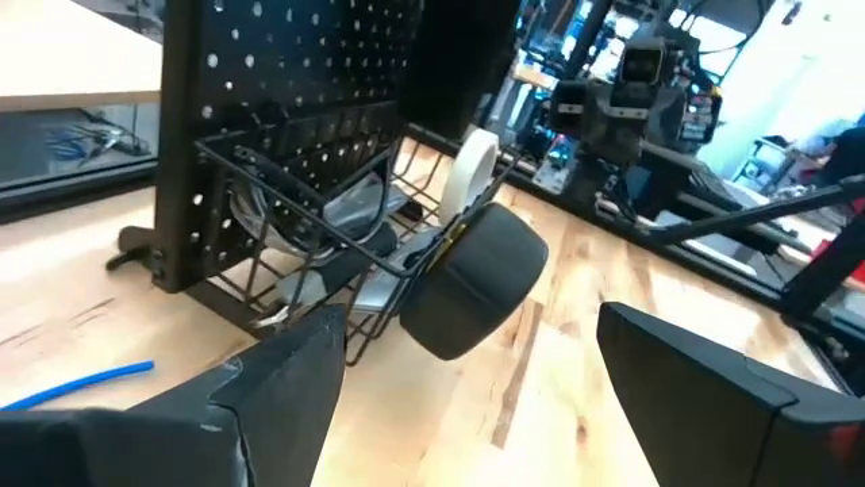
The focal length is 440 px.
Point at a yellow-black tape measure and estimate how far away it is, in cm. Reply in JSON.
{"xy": [472, 276], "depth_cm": 22.7}
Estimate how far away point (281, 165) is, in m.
0.296
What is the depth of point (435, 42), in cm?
35.4
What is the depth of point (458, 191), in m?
0.391
